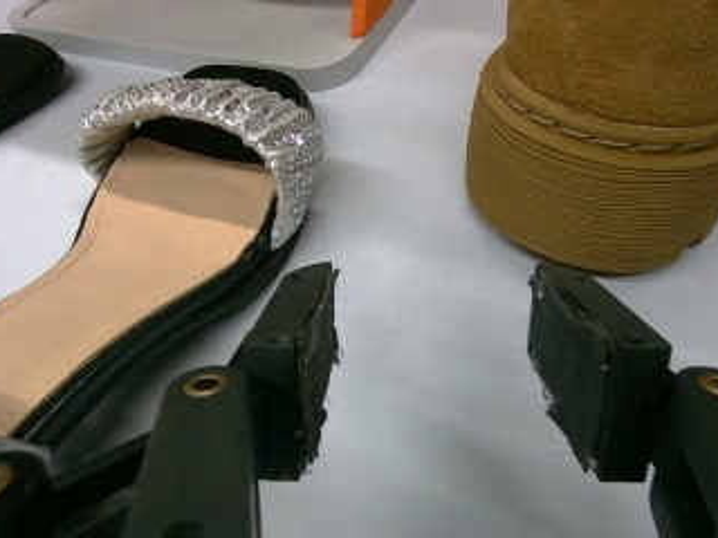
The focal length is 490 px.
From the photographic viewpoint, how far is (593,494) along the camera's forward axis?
0.114m

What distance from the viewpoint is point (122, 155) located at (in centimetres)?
20.0

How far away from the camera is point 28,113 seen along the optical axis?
0.265m

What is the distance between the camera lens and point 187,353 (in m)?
0.159

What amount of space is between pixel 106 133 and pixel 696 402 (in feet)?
0.650

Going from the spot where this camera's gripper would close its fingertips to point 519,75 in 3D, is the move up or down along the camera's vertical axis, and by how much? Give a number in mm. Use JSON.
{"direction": "up", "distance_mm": 61}

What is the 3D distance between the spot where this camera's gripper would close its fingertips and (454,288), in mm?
48

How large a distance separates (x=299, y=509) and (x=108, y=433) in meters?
0.059

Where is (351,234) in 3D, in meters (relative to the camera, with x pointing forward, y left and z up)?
(0.178, 0.002, 0.013)

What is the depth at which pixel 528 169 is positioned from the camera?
0.136 meters

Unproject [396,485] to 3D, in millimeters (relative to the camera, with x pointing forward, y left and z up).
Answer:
(124, -10, -55)

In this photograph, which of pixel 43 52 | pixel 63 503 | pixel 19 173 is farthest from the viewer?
pixel 43 52

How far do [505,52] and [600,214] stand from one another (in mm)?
55

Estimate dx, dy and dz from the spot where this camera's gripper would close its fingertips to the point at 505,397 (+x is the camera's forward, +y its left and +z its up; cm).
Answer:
(2.1, -2.4, -2.9)

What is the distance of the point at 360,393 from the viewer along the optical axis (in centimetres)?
14.1

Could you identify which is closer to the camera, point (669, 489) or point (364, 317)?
point (669, 489)

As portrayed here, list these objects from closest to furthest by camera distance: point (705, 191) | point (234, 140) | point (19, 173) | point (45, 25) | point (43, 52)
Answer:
point (705, 191), point (234, 140), point (19, 173), point (43, 52), point (45, 25)

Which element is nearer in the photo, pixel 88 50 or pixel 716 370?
pixel 716 370

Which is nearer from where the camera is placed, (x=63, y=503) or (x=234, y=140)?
(x=63, y=503)

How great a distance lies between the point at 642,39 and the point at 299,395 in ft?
0.349

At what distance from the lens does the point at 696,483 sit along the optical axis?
0.191 feet

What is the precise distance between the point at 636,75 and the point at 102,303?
0.488 feet

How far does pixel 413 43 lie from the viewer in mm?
250

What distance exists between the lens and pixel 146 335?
0.438ft

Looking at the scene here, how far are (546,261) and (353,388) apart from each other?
0.248 ft

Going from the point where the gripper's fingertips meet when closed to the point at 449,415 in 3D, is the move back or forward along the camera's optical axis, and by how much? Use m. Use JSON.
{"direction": "forward", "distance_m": 0.021}

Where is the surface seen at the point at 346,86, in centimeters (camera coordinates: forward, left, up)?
(23.5, 0.5, 8.8)
